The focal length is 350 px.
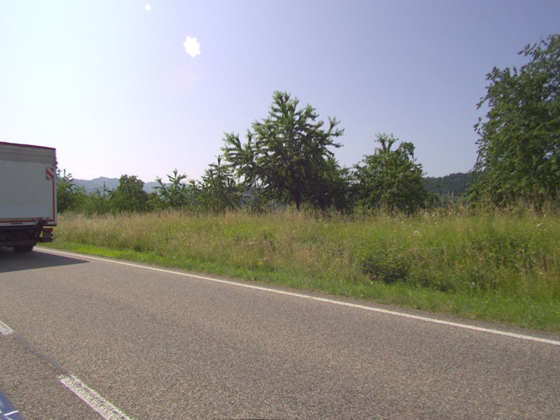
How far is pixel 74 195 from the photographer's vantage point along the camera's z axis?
36.7 ft

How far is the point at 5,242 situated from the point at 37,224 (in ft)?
7.58

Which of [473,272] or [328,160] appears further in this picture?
[328,160]

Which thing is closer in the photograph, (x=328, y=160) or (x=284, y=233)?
(x=284, y=233)

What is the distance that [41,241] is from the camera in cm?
1103

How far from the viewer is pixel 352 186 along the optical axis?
19.4 m

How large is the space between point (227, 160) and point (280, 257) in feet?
37.3

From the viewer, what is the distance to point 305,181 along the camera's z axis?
76.5ft

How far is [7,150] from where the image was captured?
974 cm

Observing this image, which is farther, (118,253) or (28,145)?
(118,253)

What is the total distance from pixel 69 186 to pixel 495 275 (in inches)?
471

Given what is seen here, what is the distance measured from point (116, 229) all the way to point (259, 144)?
8.51 metres

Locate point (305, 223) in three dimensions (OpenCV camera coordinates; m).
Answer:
(0.84, 0.45, 11.98)

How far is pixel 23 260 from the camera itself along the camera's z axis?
11.2 metres

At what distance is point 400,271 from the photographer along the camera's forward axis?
7776mm

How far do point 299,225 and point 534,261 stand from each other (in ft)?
21.0

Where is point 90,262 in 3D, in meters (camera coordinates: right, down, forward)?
(-5.98, 1.61, 10.67)

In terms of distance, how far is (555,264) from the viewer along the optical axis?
23.1 ft

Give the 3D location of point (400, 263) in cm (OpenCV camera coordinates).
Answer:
(264, 113, 784)

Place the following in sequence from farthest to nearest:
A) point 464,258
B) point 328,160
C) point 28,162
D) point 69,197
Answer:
point 328,160 > point 69,197 > point 28,162 > point 464,258

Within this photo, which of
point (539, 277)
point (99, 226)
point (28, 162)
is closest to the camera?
point (539, 277)

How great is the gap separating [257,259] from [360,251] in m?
2.75

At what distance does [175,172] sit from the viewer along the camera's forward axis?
31.5m
